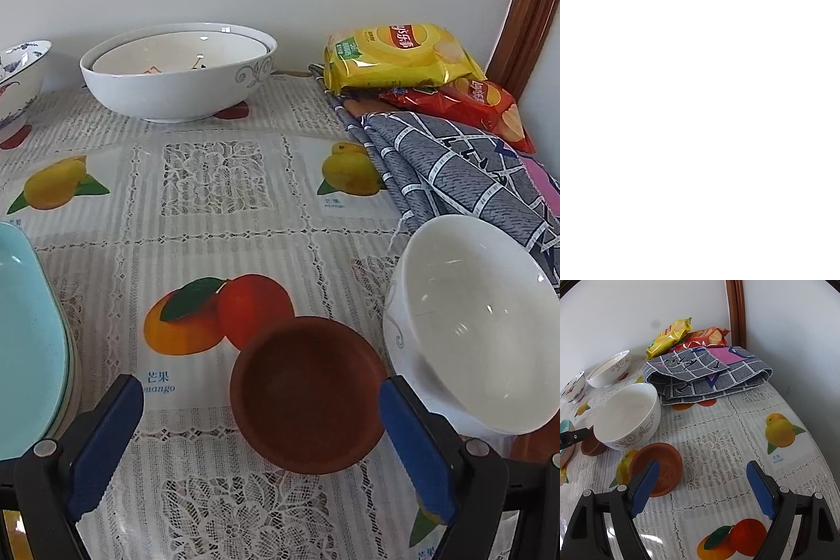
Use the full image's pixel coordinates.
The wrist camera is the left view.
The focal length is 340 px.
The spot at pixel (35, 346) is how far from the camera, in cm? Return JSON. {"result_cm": 14.3}
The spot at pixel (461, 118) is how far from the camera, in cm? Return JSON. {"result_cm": 32.4}
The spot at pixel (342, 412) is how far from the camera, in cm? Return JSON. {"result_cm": 14.6}
